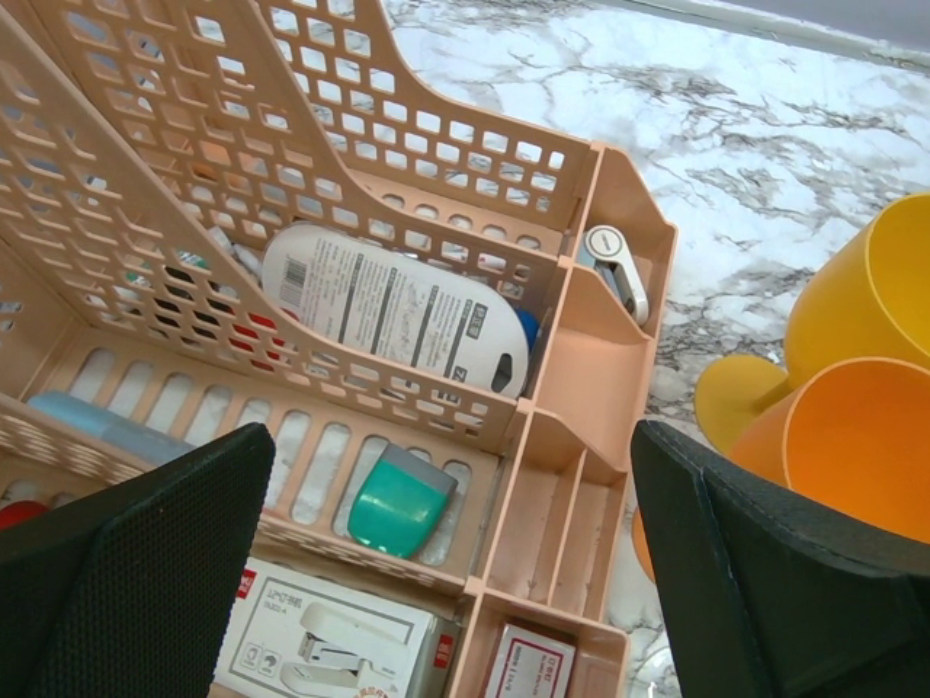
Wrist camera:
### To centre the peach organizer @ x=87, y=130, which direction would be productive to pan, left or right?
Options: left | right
left

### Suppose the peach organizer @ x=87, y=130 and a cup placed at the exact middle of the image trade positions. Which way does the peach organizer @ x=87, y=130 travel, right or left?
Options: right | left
right

